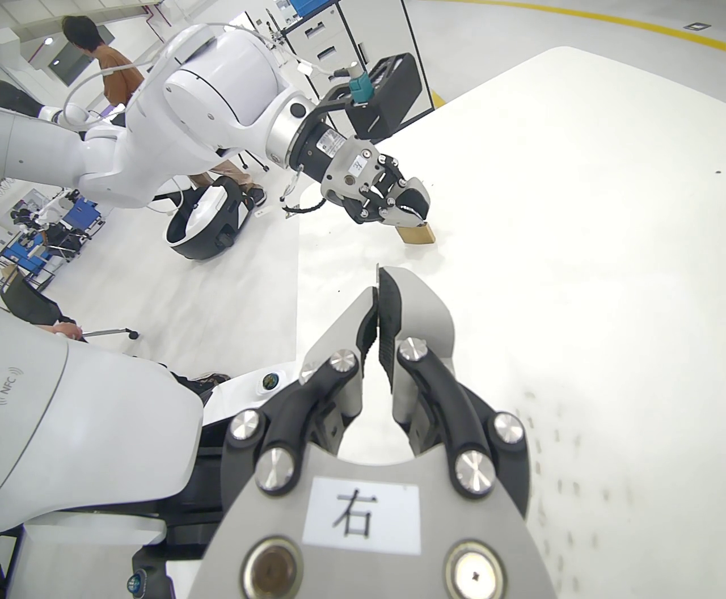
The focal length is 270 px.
Input: What distance separates point column 476, row 62 from the camera?
Output: 2.19 meters
Input: Which is the more distant of point column 260, row 310 and the brass lock near column 418, row 235?
Output: point column 260, row 310
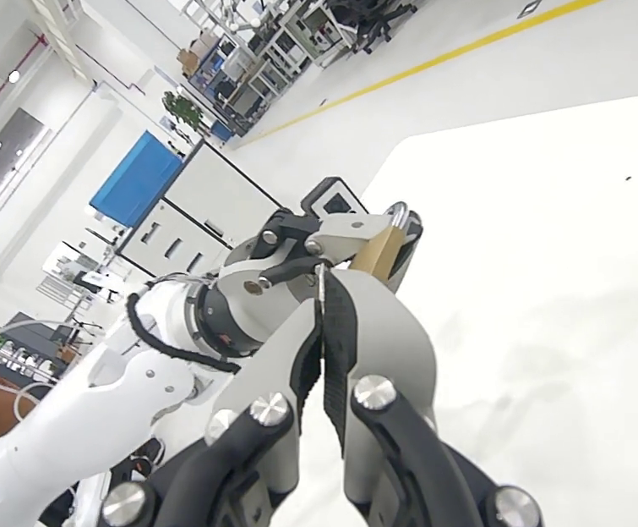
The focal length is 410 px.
Input: What distance separates point column 407, row 238 from the camera?
Output: 0.19 meters
Input: Which is the more distant of point column 479, row 151 and point column 199, row 128?
Output: point column 199, row 128
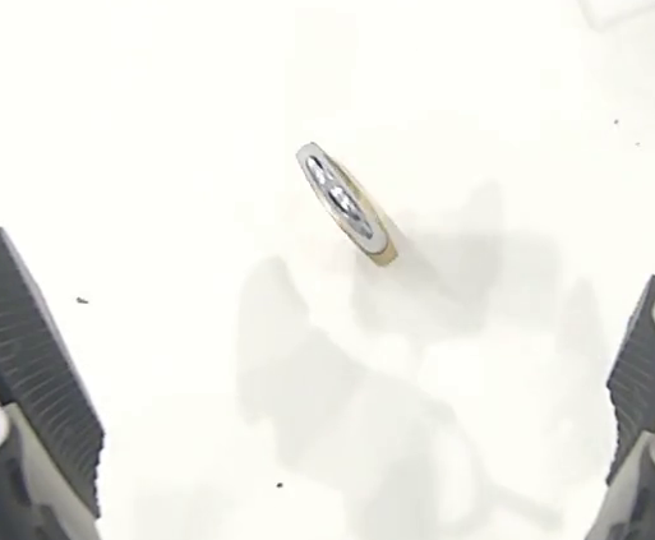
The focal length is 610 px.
Input: What distance separates point column 189, row 437 from the camera?
Output: 0.24 meters
Input: Which is the more distant of point column 605, row 106 and the padlock near column 347, row 210?
Output: point column 605, row 106
